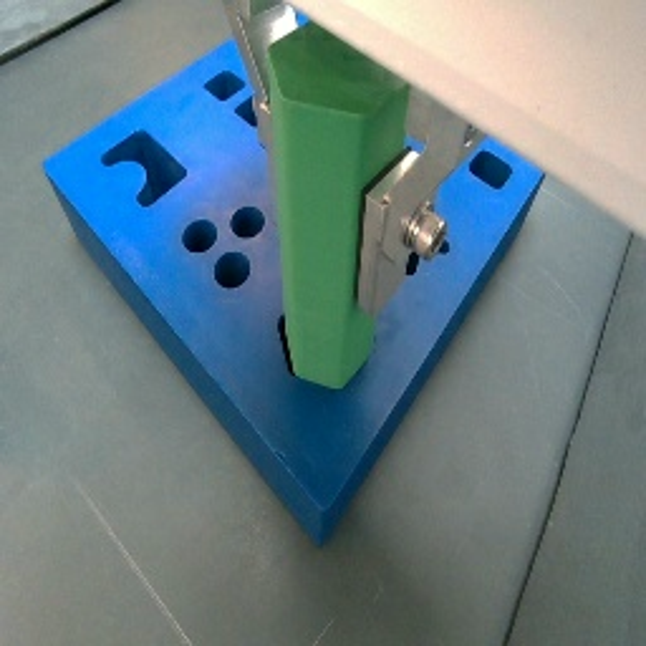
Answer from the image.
please estimate depth for point (458, 311)
(Unit: millimetres) A rough figure will do.
=> 207 mm
I want to know how far point (278, 129) is from the camera. (Unit: millimetres) A rough figure will do.
=> 109 mm
Quick one: depth of point (422, 82)? (Unit: millimetres) A rough figure will do.
=> 74 mm
